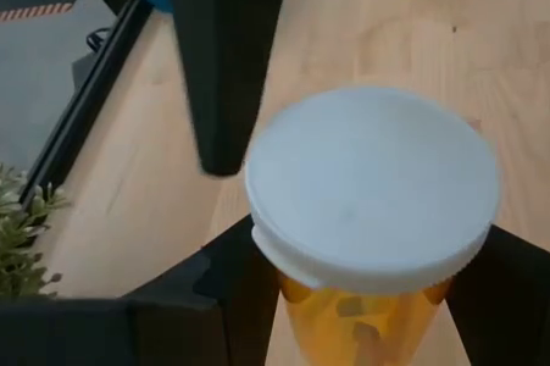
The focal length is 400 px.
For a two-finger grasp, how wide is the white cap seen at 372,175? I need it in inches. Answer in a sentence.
Measured across, the white cap seen at 372,175 comes to 1.7 in.
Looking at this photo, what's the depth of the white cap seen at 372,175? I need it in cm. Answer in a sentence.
In camera coordinates, the white cap seen at 372,175 has a depth of 6.9 cm.
